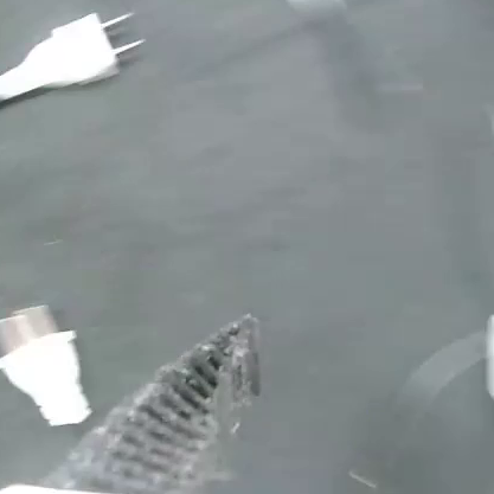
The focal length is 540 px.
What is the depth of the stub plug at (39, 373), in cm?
24.8
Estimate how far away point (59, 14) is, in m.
0.265
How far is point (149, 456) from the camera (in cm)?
8.7
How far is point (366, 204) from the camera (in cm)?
29.3
